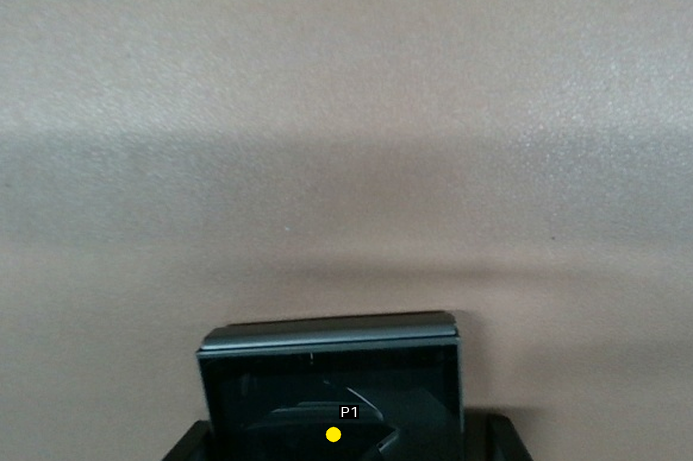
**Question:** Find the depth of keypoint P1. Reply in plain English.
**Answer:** Judging by eye, keypoint P1 is 12.7 centimetres from the camera.

